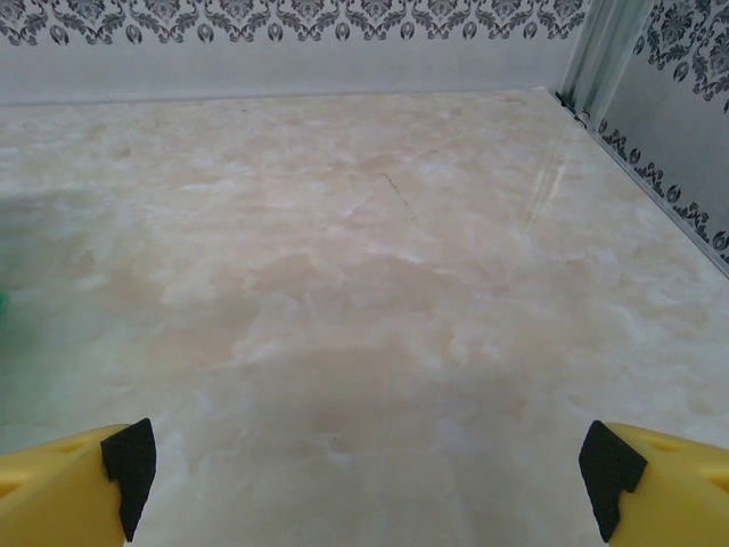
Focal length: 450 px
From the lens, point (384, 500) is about 17.0 cm away.
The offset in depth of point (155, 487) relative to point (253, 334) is -5.1 cm.
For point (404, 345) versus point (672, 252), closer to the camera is point (404, 345).
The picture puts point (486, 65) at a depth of 43.7 cm.
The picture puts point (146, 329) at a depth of 22.0 cm.
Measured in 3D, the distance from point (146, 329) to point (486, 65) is 39.2 cm.
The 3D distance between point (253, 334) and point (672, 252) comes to 25.6 cm.
